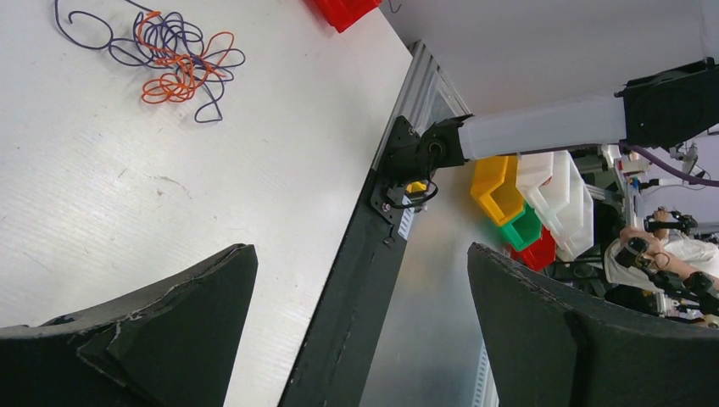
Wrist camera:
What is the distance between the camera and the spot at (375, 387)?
Its depth is about 0.542 meters.
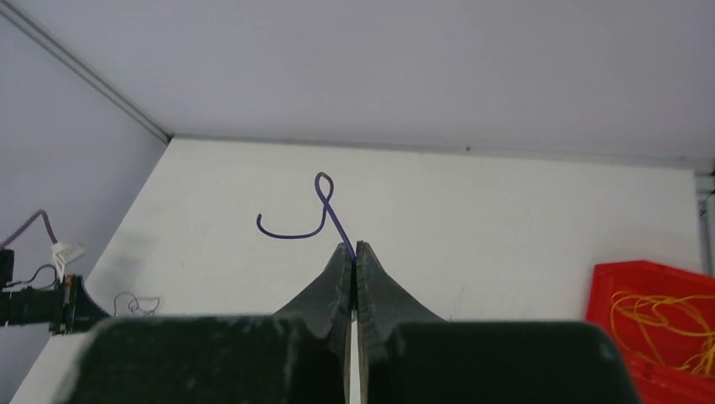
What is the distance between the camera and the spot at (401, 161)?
Its depth is about 0.693 meters.
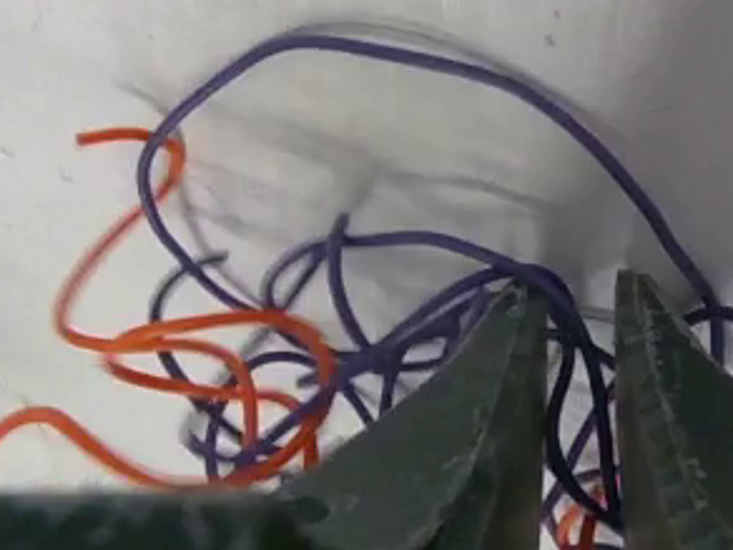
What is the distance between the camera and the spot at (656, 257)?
Its depth is about 0.140 meters.
